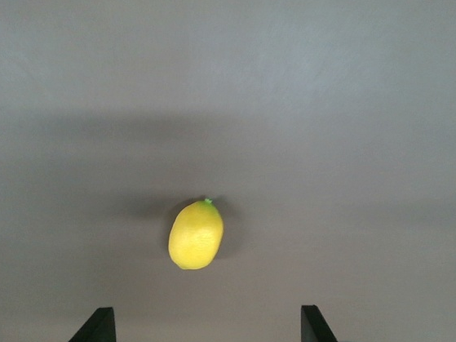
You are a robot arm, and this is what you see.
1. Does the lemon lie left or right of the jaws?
left
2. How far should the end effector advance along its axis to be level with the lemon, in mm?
201
